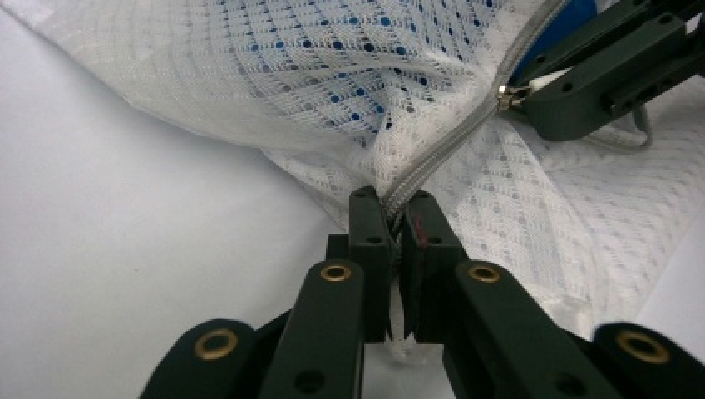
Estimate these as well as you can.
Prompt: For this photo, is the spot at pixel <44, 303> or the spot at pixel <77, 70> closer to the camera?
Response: the spot at pixel <44, 303>

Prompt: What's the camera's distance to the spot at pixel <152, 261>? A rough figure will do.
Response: 109 millimetres

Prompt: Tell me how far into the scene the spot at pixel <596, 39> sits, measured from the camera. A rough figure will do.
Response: 120 millimetres

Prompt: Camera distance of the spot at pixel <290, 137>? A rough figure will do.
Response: 117 millimetres

